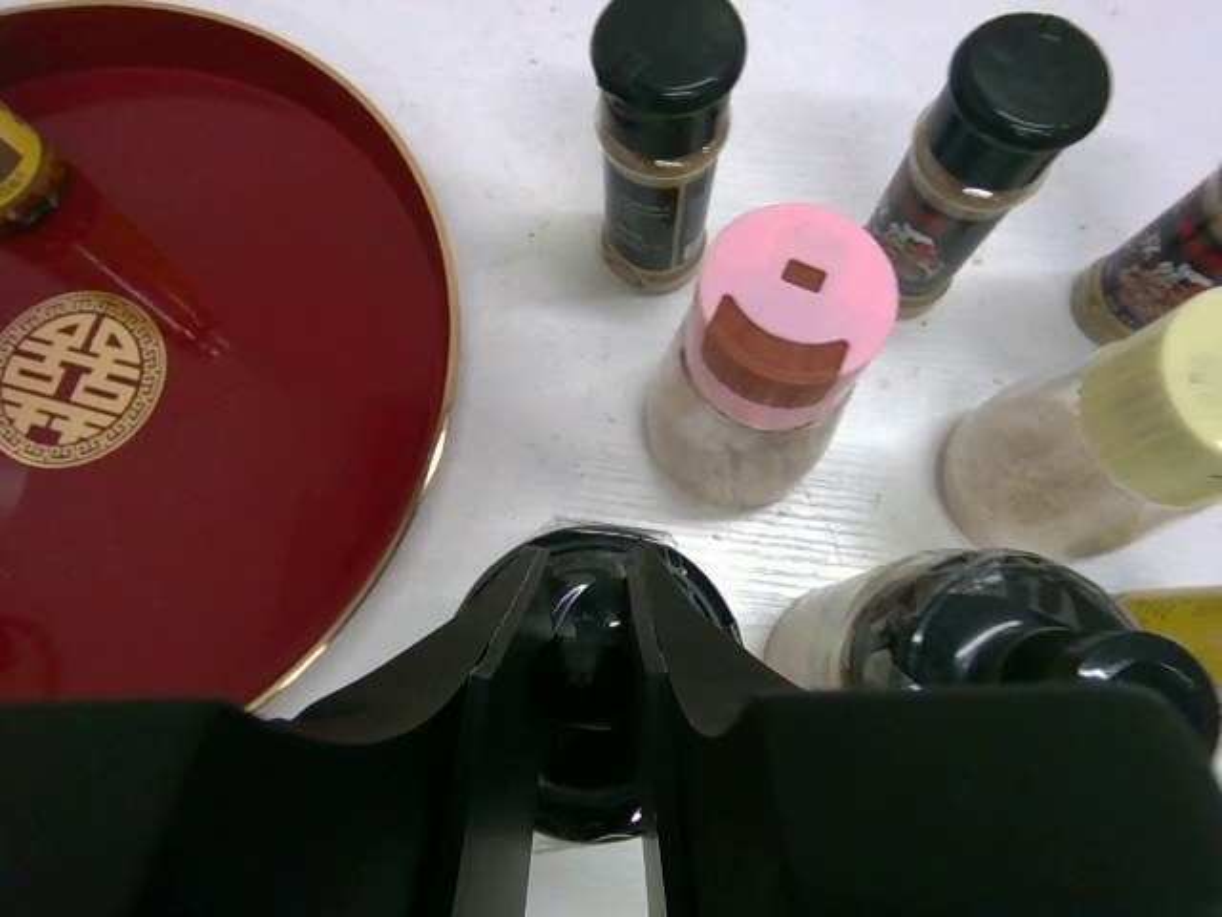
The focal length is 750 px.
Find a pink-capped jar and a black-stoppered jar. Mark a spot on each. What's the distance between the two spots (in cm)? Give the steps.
Pink-capped jar: at (795, 306), depth ~ 17.1 cm
Black-stoppered jar: at (1028, 85), depth ~ 18.9 cm
Offset across the image ~ 8.8 cm
Depth offset = 18.9 - 17.1 = 1.8 cm
Total distance = sqrt(offset across the image**2 + depth offset**2) = sqrt(8.8**2 + 1.8**2) = 9.0 cm
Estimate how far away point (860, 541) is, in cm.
26.4
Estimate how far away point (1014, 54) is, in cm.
19.1
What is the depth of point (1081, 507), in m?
0.210
